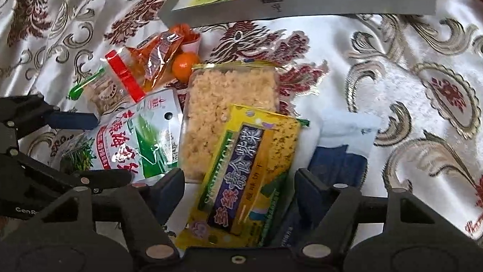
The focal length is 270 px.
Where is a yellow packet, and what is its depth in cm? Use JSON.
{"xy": [232, 211], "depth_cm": 15.7}
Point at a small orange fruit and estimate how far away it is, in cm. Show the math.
Position in the image: (183, 64)
Edges: (176, 78), (192, 52)
Size in the image = √((192 - 176)² + (78 - 52)²) = 31 px
Physical size ≈ 3.2 cm
Depth = focal length × physical size / size in the image = 270 × 3.2 / 31 = 27.9 cm
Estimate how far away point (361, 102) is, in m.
0.189
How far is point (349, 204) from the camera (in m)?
0.079
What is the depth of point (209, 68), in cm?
23.0
